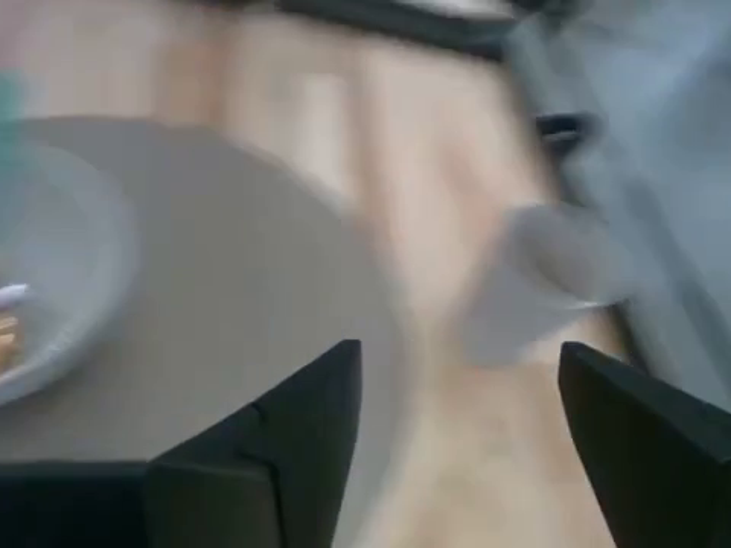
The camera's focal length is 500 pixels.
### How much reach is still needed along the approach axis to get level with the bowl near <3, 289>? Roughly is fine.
171 mm

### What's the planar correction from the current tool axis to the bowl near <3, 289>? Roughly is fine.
254 mm left and 53 mm down

